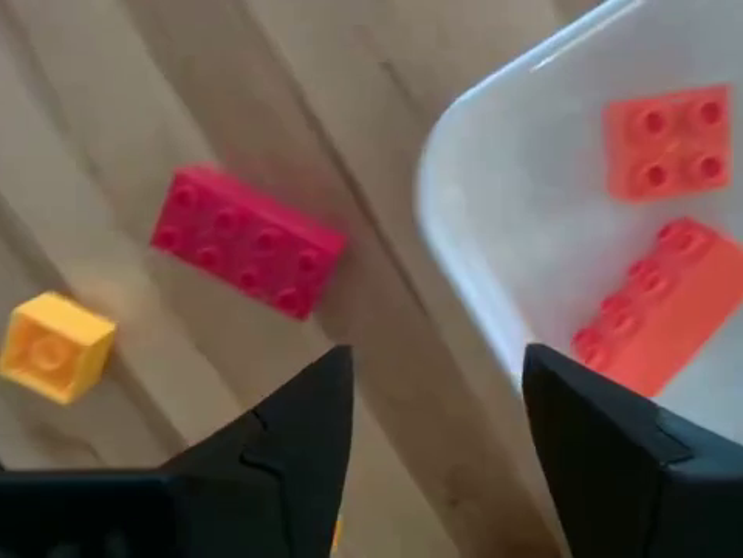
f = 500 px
Input: If you swept your gaze across the photo from one side edge to the other, which edge, left or right, should you start from to reach the yellow-orange block at (58,338) as late as possible?
Output: right
Input: If the camera rolled a full turn around its lens axis, which side of the image would the orange block at (694,279) be on, right or left?
Output: right
Input: Which way would a fan aimed from the orange block at (694,279) at the yellow-orange block at (58,338) push the air, right or left as seen by the camera?
Output: left
